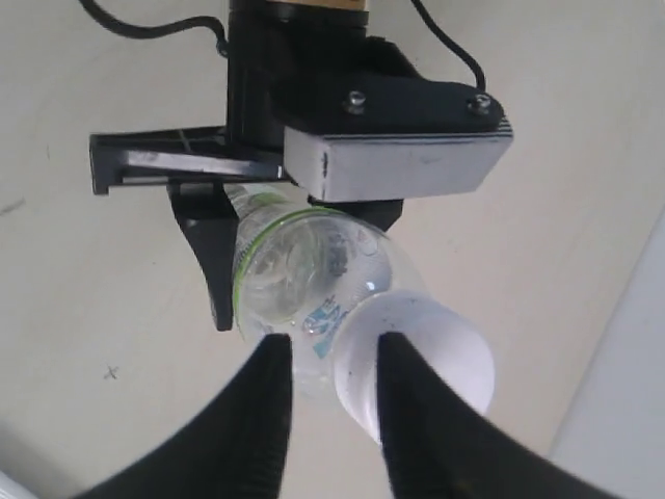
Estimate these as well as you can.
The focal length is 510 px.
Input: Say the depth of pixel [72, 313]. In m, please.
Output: around 0.293 m
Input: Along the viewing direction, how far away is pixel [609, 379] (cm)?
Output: around 51.4 cm
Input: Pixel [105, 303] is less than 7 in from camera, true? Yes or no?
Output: no
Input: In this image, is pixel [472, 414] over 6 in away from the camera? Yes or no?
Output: no
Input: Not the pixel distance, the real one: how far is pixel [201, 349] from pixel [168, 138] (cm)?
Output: around 16.7 cm
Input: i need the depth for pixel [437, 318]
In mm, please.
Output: around 121 mm
